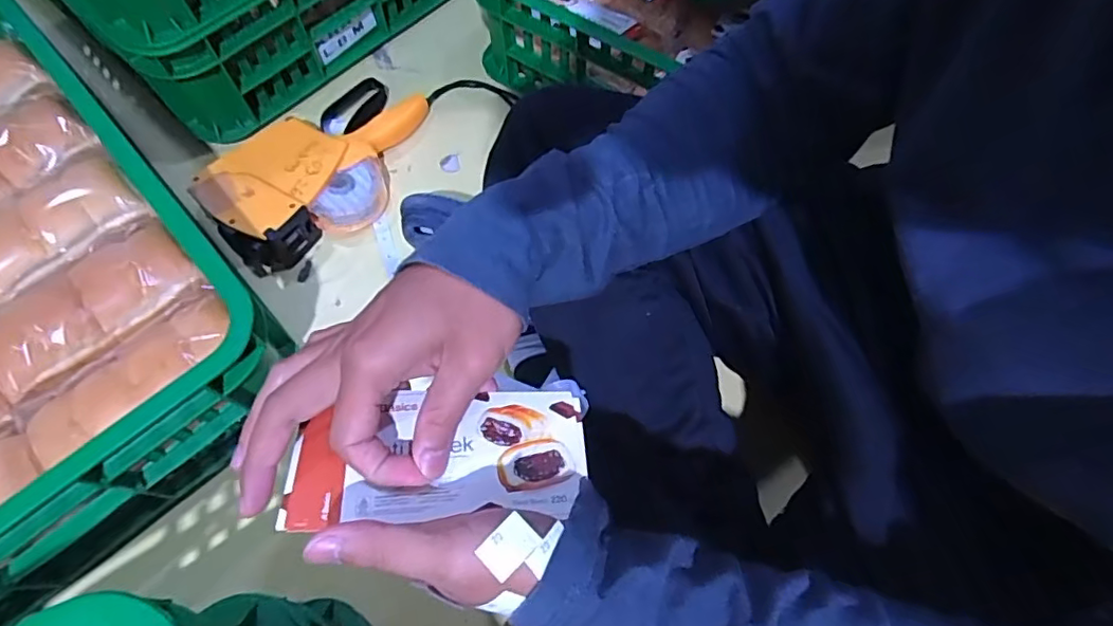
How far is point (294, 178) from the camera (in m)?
0.624
